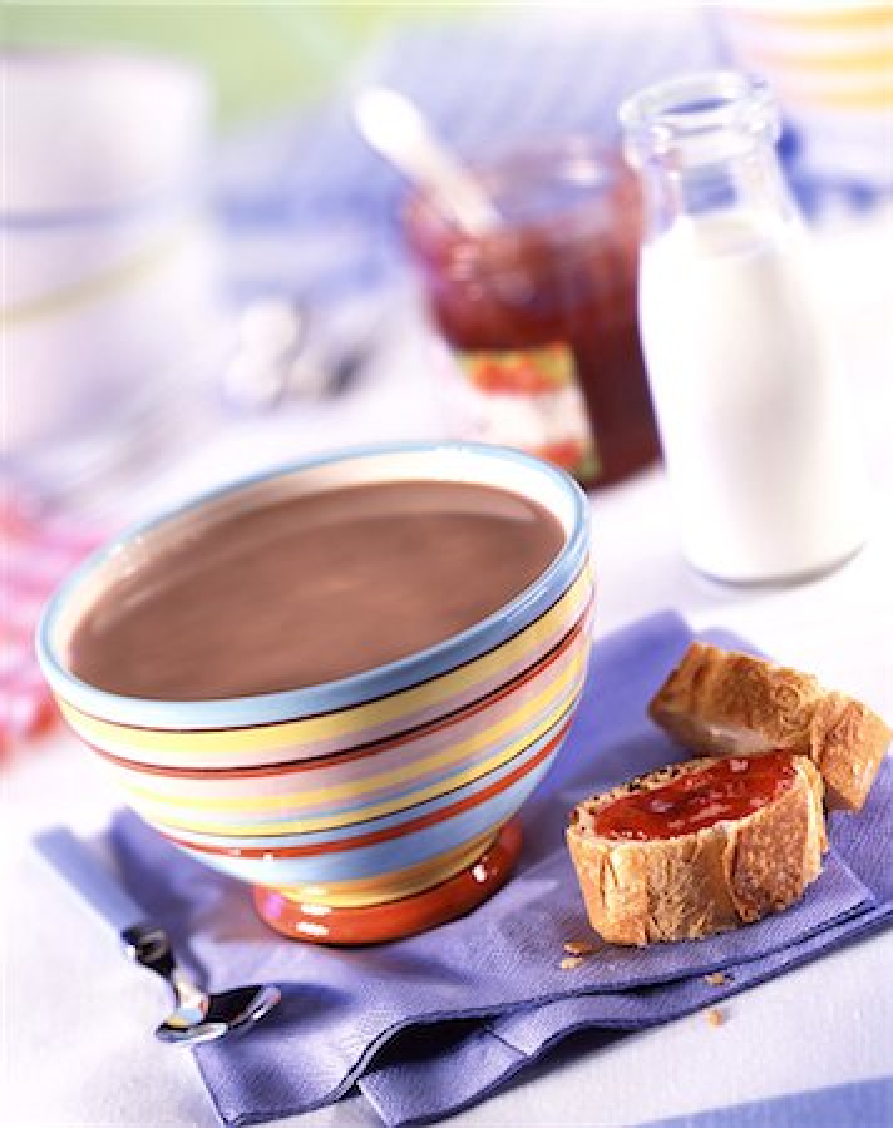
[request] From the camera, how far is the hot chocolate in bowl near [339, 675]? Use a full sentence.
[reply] The hot chocolate in bowl near [339, 675] is at a depth of 28.7 inches.
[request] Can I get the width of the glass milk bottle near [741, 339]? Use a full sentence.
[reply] Edge to edge, the glass milk bottle near [741, 339] spans 2.0 inches.
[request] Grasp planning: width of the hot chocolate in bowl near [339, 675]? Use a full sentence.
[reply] The width of the hot chocolate in bowl near [339, 675] is 5.0 inches.
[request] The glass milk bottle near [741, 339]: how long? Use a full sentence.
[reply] Taking its longest dimension, the glass milk bottle near [741, 339] measures about 5.6 inches.
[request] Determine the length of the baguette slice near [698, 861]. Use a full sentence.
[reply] Along its longest axis, the baguette slice near [698, 861] measures 2.3 inches.
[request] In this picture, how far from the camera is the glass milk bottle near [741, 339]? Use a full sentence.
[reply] The glass milk bottle near [741, 339] has a depth from the camera of 32.3 inches.
